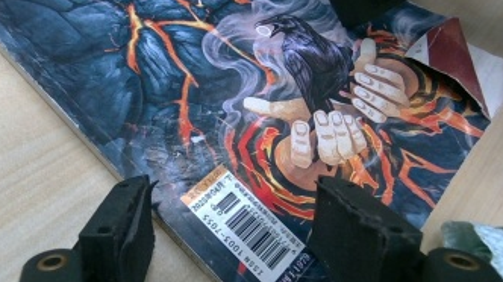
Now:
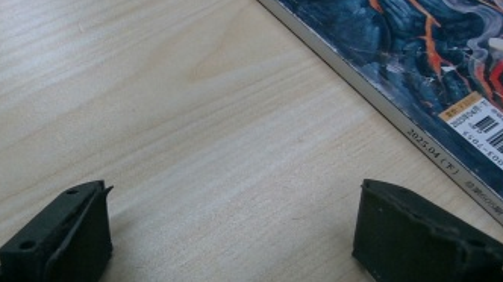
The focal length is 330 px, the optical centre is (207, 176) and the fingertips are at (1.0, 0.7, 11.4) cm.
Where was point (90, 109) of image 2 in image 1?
out of view
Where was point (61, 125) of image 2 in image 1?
out of view
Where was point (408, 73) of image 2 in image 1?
[154, 149]
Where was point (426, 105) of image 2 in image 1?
[169, 187]
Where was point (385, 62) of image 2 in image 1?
[131, 137]
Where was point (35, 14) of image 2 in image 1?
out of view
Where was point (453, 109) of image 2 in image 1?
[197, 188]
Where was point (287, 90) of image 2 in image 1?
[20, 197]
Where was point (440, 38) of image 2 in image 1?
[195, 101]
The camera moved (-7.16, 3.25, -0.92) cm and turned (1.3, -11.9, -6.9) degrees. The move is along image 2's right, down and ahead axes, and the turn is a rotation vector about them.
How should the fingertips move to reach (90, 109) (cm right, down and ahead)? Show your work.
In image 1: out of view, so can't triangulate
Estimated depth: about 12.7 cm
Right of the camera = (x - centre x) * depth / focal length = (90 - 207) * 12.7 / 330 = -4.5 cm
Down from the camera = (y - centre y) * depth / focal length = (109 - 176) * 12.7 / 330 = -2.6 cm
Offset = (right, down, depth) - fingertips = (-4.5, -2.6, 12.7) - (1.0, 0.7, 11.4) = (-5.5, -3.3, 1.3) cm
Would closing now pinch that exact spot? no
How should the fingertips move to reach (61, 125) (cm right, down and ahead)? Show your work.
In image 1: out of view, so can't triangulate
Estimated depth: about 12.3 cm
Right of the camera = (x - centre x) * depth / focal length = (61 - 207) * 12.3 / 330 = -5.4 cm
Down from the camera = (y - centre y) * depth / focal length = (125 - 176) * 12.3 / 330 = -1.9 cm
Offset = (right, down, depth) - fingertips = (-5.4, -1.9, 12.3) - (1.0, 0.7, 11.4) = (-6.4, -2.6, 0.9) cm
Would closing now pinch that exact spot? no
